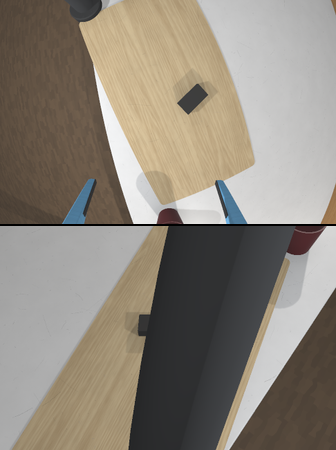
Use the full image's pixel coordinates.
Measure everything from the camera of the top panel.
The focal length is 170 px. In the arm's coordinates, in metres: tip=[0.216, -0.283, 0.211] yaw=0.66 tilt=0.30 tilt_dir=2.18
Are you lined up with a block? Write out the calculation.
Block: at (192, 98)
Spot straight below the gripper: (154, 117)
Error right in the image ≈ 0.091 m
Error up in the image ≈ 0.049 m
Image right, in the arm's axes = (cos(yaw), sin(yaw)) = (cos(0.66), sin(0.66)) = (0.790, 0.613)
Image up, in the arm's axes = (-sin(yaw), cos(yaw)) = (-0.613, 0.790)
Move = error right · image right + error up · image up = 0.091 · (0.790, 0.613) + 0.049 · (-0.613, 0.790) = (0.042, 0.094) m
Goal = tip + move = (0.216, -0.283) + (0.042, 0.094) = (0.258, -0.189) m
Distance to move = √(0.042² + 0.094²) = 0.103 m
Lined up (within 0.02 m)? 0.103 ≥ 0.02, so no
